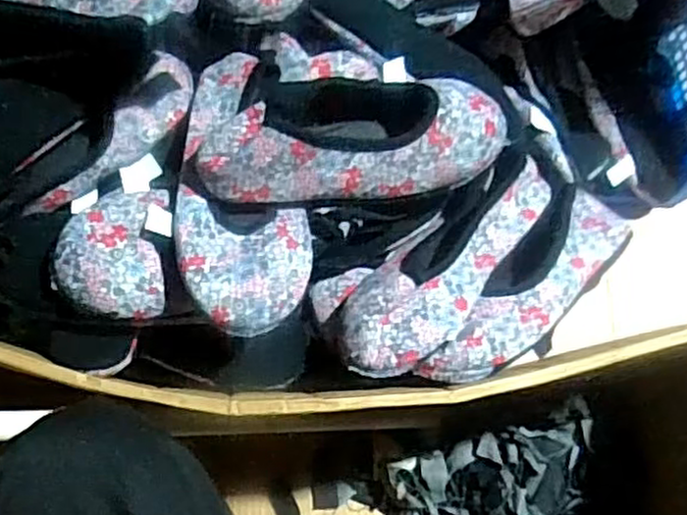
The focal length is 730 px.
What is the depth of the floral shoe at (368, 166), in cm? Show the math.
Edges: (194, 154), (507, 141)
Physical size across the line of sight ≈ 24.6 cm
Size in the image = √((507 - 194)² + (154 - 141)²) = 313 px
Depth = focal length · physical size / size in the image = 730 · 24.6 / 313 = 57.4 cm
